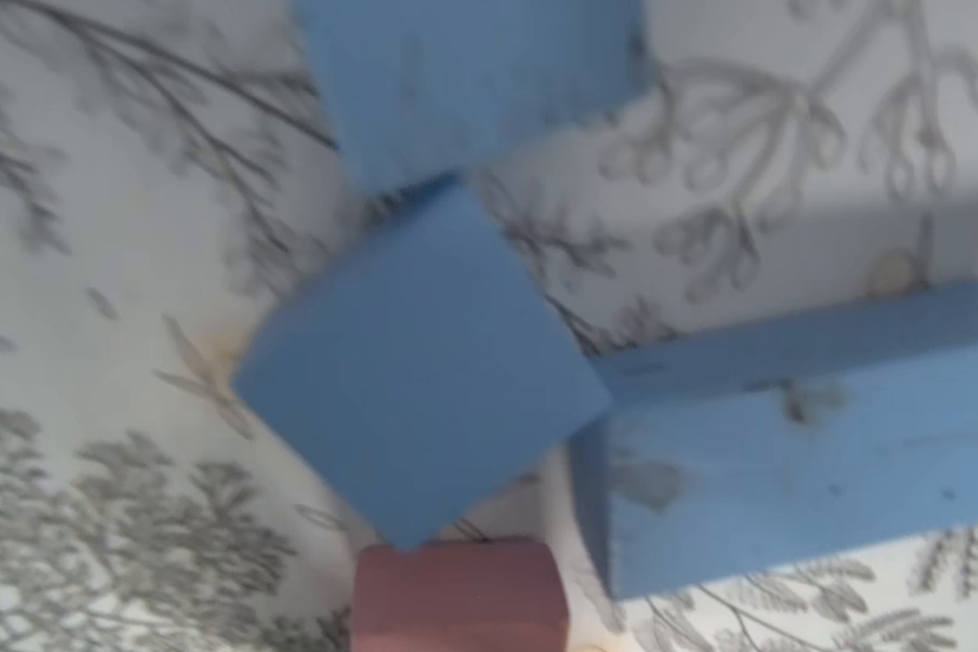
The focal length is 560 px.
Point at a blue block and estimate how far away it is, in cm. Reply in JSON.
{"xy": [810, 435], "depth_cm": 6.7}
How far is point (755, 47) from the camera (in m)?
0.062
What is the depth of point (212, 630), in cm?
8.7
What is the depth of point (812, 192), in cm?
7.0
